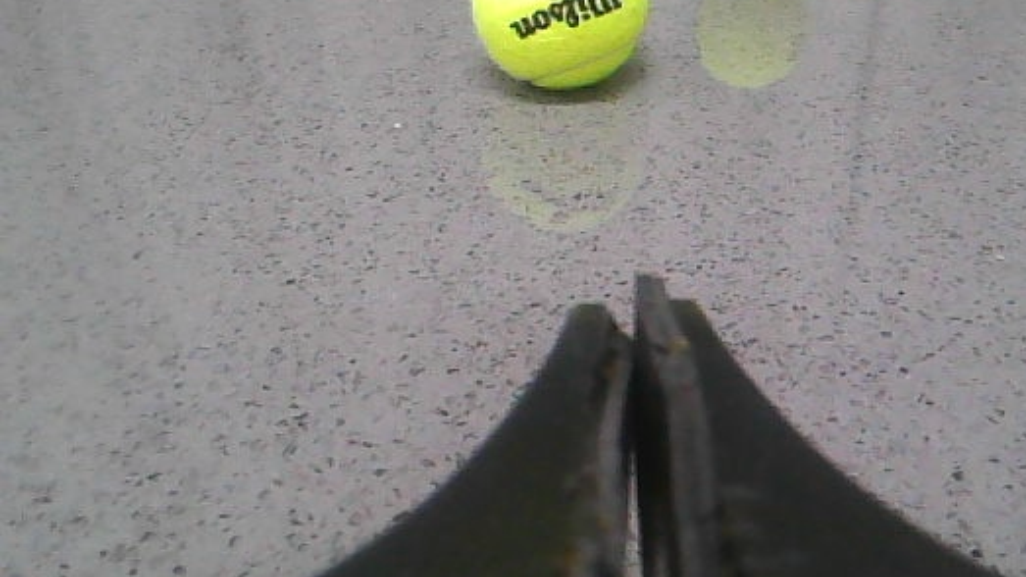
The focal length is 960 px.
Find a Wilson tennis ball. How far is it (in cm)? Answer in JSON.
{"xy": [560, 0], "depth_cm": 36.0}
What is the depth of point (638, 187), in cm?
32.2
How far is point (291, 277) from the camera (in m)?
0.275
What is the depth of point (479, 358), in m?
0.242
